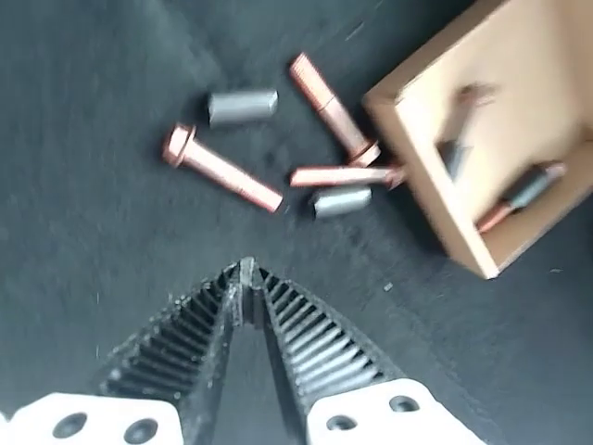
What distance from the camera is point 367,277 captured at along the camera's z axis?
281 millimetres

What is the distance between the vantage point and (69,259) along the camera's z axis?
0.23 m

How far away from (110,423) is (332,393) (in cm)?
4.0

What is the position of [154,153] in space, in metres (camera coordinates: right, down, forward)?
(-0.075, -0.036, 0.221)

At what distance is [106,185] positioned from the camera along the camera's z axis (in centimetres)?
21.9

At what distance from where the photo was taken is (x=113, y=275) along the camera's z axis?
234 mm

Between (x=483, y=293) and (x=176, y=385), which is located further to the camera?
(x=483, y=293)

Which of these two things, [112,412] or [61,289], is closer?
[112,412]

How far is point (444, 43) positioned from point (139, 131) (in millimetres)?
172

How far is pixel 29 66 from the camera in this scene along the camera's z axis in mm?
195

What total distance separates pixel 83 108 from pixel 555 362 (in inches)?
15.58

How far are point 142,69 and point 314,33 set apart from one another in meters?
0.09

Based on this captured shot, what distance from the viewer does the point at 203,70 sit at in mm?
218

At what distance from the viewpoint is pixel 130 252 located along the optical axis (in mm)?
233

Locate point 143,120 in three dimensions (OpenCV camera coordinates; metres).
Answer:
(-0.079, -0.052, 0.216)

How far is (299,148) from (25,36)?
0.469 ft

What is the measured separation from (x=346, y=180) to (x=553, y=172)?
150mm

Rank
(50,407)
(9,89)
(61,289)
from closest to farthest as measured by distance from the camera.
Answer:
(50,407)
(9,89)
(61,289)

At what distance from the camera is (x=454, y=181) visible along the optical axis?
10.25 inches

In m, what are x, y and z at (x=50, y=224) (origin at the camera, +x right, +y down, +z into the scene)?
(-0.127, 0.001, 0.217)

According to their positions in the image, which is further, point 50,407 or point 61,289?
point 61,289

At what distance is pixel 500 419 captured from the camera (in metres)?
0.36

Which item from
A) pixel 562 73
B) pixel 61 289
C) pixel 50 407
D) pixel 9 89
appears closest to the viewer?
pixel 50 407
